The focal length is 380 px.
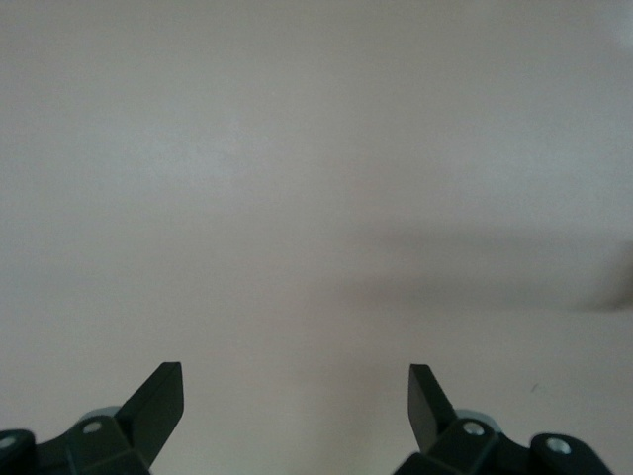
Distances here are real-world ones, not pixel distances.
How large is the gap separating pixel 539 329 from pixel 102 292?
2.467ft

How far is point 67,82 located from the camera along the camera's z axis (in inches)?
23.73

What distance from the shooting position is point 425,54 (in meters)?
0.599

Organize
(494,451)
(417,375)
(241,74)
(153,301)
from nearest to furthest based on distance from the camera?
(494,451) < (417,375) < (241,74) < (153,301)

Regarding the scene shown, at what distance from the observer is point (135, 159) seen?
619mm

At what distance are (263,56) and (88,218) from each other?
0.389 meters

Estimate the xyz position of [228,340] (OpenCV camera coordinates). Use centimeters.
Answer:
(-15.6, 17.1, 65.9)

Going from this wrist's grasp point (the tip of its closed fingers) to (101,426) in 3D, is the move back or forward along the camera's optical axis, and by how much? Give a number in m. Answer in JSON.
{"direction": "back", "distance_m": 0.054}

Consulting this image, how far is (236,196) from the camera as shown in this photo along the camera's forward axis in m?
0.627

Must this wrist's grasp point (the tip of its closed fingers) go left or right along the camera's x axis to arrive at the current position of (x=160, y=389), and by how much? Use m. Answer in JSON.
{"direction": "left", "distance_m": 0.045}

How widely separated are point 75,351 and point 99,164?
32.6 centimetres

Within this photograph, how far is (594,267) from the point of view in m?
0.643

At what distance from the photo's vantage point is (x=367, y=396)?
2.206ft

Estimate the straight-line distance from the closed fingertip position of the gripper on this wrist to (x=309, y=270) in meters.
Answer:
0.480

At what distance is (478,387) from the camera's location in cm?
67.0

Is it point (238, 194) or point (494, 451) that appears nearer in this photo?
point (494, 451)

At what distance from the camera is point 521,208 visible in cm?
63.1

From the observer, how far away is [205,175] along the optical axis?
0.623 metres

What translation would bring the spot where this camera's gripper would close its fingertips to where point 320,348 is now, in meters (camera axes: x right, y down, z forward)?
(0.013, 0.122, 0.497)

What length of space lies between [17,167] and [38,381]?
0.369m

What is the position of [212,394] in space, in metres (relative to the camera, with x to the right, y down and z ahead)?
(-0.189, 0.269, 0.672)

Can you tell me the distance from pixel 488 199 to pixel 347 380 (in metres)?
0.389

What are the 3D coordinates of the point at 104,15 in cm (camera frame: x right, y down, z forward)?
(-33.5, -35.2, 59.1)

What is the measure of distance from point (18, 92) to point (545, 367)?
988 mm

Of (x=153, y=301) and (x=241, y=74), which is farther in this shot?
(x=153, y=301)

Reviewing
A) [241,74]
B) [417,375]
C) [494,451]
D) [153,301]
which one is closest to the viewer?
[494,451]
